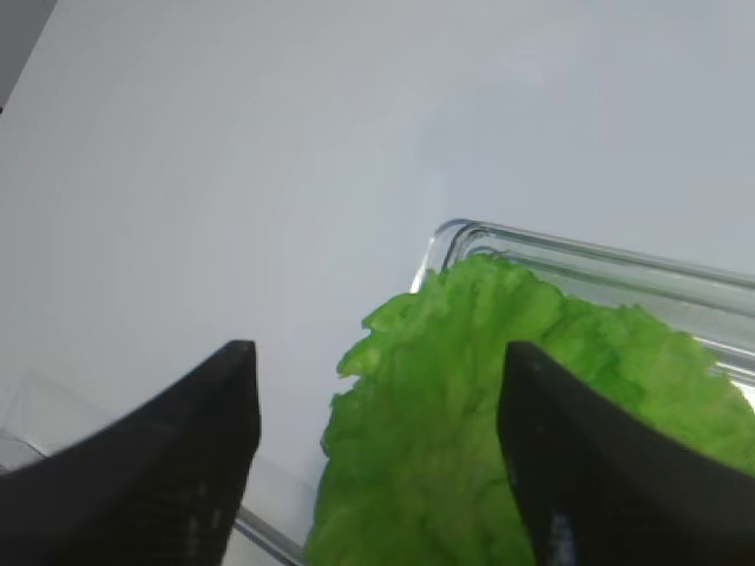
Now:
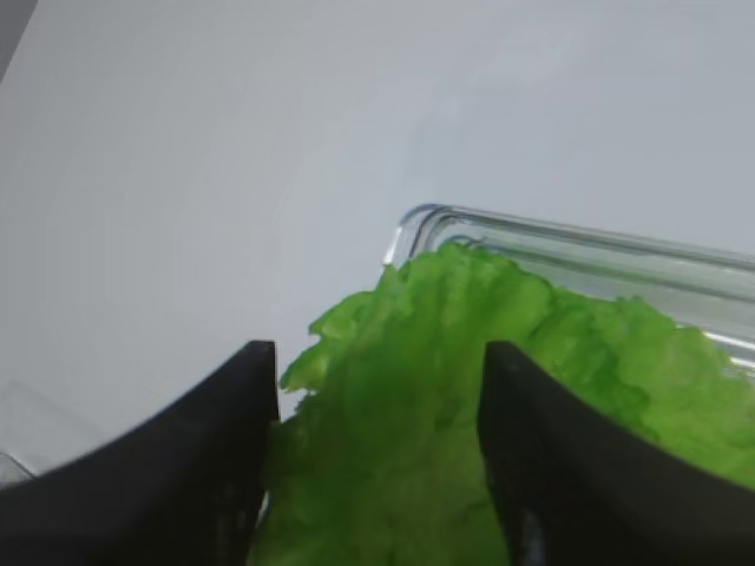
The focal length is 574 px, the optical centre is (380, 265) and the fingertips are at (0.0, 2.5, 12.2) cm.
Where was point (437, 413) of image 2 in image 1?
[464, 401]
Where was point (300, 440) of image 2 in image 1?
[355, 413]
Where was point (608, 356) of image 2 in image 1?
[610, 356]
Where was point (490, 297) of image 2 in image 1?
[512, 302]
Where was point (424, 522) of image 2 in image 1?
[454, 492]
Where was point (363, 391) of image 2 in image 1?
[407, 378]
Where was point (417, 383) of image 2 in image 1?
[450, 374]
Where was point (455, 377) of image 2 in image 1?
[480, 371]
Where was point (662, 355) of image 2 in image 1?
[657, 356]
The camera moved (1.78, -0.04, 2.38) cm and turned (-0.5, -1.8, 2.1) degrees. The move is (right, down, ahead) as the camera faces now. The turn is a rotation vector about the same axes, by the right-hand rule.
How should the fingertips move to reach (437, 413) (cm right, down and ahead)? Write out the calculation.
In image 1: (464, 401)
Lens distortion: small
Corrected for the turn = (464, 401) rotated by (0.5, 1.8, -2.1) degrees = (487, 393)
Disparity in x = 487 - 437 = 50 px
Pixels from centre = 487 - 380 = 107 px
Depth = (focal length * move right - pixels from centre * move ahead) / disparity = (574 * 1.78 - 107 * 2.38) / 50 = (1021.72 - 254.66) / 50 = 767.06 / 50 = 15.3 cm
Right of the camera = (x - centre x) * depth / focal length = (437 - 380) * 15.3 / 574 = 1.5 cm
Down from the camera = (y - centre y) * depth / focal length = (413 - 265) * 15.3 / 574 = 3.9 cm
Offset = (right, down, depth) - fingertips = (1.5, 3.9, 15.3) - (0.0, 2.5, 12.2) = (1.5, 1.4, 3.1) cm
Between the fingers? no
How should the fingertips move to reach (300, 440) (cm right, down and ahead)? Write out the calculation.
In image 1: (355, 413)
Lens distortion: small
Corrected for the turn = (355, 413) rotated by (0.5, 1.8, -2.1) degrees = (378, 408)
Disparity in x = 378 - 300 = 78 px
Pixels from centre = 378 - 380 = -2 px
Depth = (focal length * move right - pixels from centre * move ahead) / disparity = (574 * 1.78 - (-2) * 2.38) / 78 = (1021.72 - (-4.76)) / 78 = 1026.48 / 78 = 13.2 cm
Right of the camera = (x - centre x) * depth / focal length = (300 - 380) * 13.2 / 574 = -1.8 cm
Down from the camera = (y - centre y) * depth / focal length = (440 - 265) * 13.2 / 574 = 4.0 cm
Offset = (right, down, depth) - fingertips = (-1.8, 4.0, 13.2) - (0.0, 2.5, 12.2) = (-1.8, 1.5, 1.0) cm
Between the fingers? maybe
